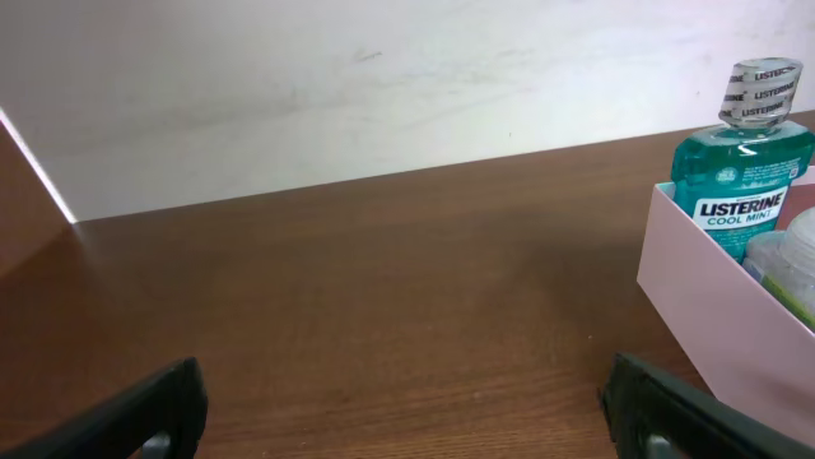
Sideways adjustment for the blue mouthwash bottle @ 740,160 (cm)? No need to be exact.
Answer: 20cm to the right
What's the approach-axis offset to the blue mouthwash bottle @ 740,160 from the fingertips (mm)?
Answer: about 174mm
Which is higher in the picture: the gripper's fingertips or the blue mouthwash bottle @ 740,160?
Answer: the blue mouthwash bottle @ 740,160
